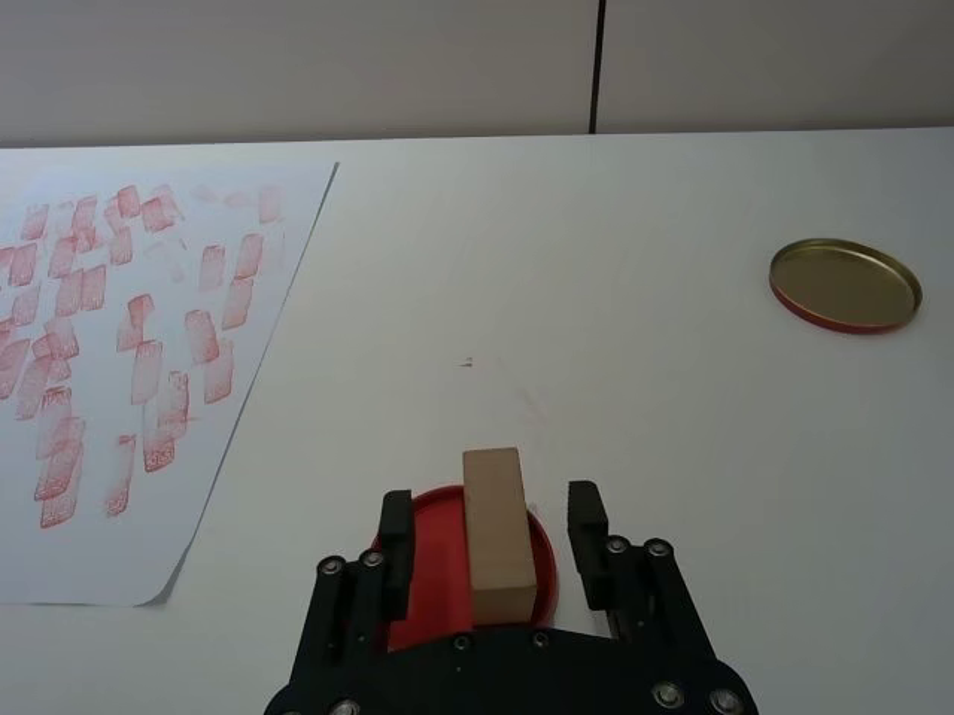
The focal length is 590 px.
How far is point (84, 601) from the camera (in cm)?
20.6
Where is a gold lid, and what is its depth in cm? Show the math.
Pixel: (844, 285)
Edge pixels: (769, 286), (920, 286)
Span in the image = 920 - 769 = 151 px
Physical span ≈ 7.2 cm
Depth = focal length × physical span / span in the image = 590 × 7.2 / 151 = 28.1 cm
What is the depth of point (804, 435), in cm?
23.7
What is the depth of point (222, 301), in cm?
31.2
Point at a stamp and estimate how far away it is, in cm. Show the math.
Pixel: (495, 529)
Edge pixels: (466, 538), (529, 534)
Span in the image = √((529 - 466)² + (538 - 534)²) = 63 px
Physical span ≈ 1.7 cm
Depth = focal length × physical span / span in the image = 590 × 1.7 / 63 = 15.9 cm
